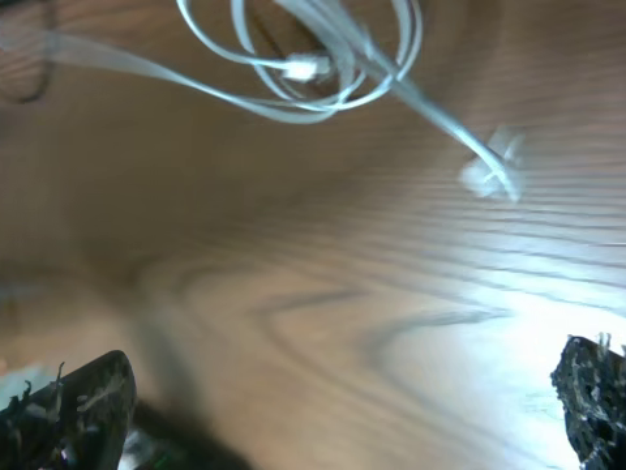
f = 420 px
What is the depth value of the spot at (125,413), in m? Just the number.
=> 0.096
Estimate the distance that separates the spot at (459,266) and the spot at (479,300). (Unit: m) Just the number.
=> 0.019
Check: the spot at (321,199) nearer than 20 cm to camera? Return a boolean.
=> false
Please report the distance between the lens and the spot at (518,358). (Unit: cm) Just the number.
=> 20.0
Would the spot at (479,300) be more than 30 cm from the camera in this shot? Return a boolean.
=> false
